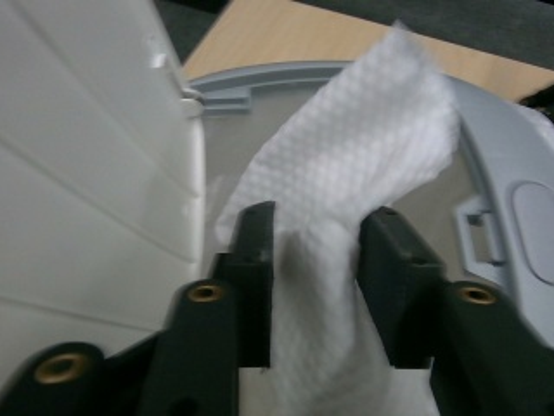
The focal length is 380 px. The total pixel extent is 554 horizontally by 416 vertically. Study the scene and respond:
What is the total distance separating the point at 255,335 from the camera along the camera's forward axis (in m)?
0.08

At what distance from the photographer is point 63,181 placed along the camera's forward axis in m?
0.11

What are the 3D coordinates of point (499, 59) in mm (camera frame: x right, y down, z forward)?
(287, -191, 476)

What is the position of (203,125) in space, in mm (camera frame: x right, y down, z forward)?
(-38, -43, 196)

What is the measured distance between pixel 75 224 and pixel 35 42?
5.0 cm

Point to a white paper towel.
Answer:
(350, 174)

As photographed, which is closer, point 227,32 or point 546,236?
point 546,236

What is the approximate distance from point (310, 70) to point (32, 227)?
0.456ft

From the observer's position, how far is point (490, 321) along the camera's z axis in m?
0.06

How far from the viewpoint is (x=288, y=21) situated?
54.9 centimetres

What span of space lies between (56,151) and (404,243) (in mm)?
94

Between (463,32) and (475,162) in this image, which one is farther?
(463,32)

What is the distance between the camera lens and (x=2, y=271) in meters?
0.09

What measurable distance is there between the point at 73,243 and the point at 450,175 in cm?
14.4

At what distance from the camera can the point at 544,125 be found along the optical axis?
0.17 metres

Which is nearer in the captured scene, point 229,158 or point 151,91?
point 151,91

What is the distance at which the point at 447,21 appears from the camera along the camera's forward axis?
53.81 inches

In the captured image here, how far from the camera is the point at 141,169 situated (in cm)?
14.5
